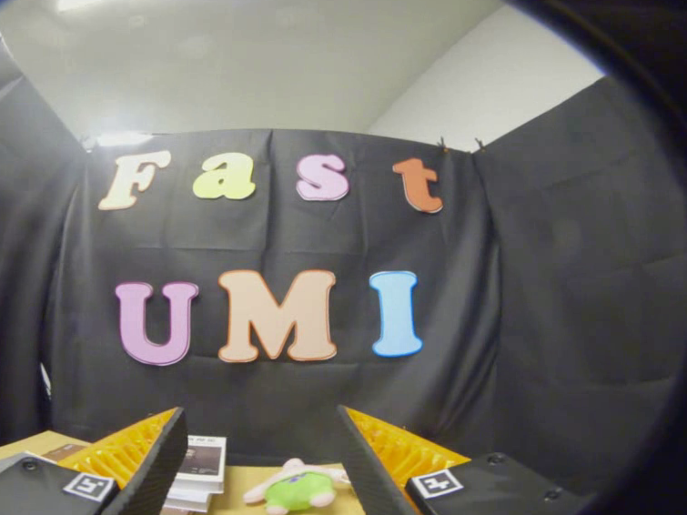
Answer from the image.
What depth would a depth sensor at the camera report for the spot at pixel (485, 449) (inches)? Answer: 32.8 in.
From the camera's viewpoint, is the spot at pixel (153, 151) closer in than the spot at pixel (233, 373)? Yes or no? Answer: No.
Do you think the spot at pixel (146, 217) or the spot at pixel (247, 446) is closer to the camera? Answer: The spot at pixel (247, 446).
Please report the distance between the lens and the spot at pixel (249, 498). (in inches) Answer: 15.2 in.
how far away is the spot at pixel (153, 151) from the spot at pixel (354, 378)
(in inches) Answer: 51.8 in.
